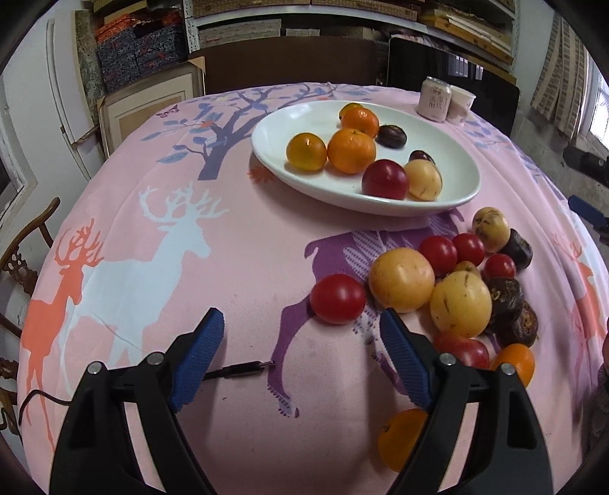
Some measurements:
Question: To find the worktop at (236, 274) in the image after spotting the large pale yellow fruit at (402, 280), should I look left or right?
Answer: left

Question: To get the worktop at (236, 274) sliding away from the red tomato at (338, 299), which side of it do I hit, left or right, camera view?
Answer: right

